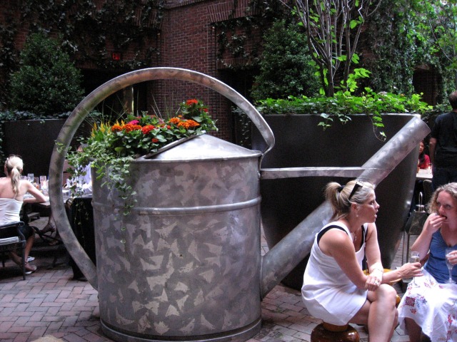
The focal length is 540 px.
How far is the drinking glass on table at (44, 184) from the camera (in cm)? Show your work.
Opposite edges: (43, 175), (44, 194)
True size: about 22.6 cm
Size in the image = sqrt((44 - 43)^2 + (194 - 175)^2) = 19 px
Distance = focal length * true size / size in the image = 540 * 22.6 / 19 = 642.3 cm
